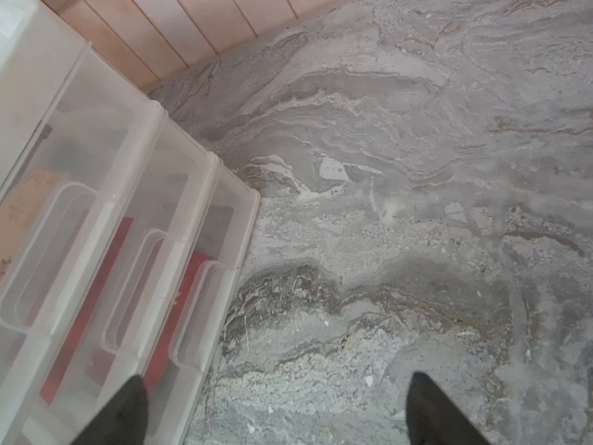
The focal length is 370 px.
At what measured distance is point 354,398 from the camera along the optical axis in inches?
10.19

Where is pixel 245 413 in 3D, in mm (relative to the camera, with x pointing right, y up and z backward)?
(-40, -132, -294)

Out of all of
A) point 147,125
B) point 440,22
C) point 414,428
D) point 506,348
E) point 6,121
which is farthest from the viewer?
point 440,22

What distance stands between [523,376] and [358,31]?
1.082 ft

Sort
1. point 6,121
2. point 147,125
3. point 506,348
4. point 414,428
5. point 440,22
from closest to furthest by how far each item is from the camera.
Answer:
point 414,428 < point 6,121 < point 506,348 < point 147,125 < point 440,22

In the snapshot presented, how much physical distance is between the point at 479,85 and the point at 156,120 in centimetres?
25.4

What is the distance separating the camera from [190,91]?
0.538 metres

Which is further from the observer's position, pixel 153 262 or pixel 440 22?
pixel 440 22

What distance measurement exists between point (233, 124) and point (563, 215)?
1.113ft

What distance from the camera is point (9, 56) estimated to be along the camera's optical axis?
19.0 cm

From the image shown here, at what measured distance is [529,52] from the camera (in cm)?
28.6

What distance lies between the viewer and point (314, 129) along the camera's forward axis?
37.2 centimetres

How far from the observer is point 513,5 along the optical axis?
1.013ft

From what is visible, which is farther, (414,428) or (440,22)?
(440,22)

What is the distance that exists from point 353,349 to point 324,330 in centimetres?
2.6

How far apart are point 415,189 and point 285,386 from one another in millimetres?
169

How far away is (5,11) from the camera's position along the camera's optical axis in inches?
8.14

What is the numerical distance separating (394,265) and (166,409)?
0.699 feet

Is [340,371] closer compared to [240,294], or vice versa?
[340,371]

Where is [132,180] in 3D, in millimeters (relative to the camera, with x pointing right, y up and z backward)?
(-114, 28, -249)

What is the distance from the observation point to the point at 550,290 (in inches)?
8.91

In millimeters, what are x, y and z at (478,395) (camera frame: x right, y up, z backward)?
(102, -90, -226)

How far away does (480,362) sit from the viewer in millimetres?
231
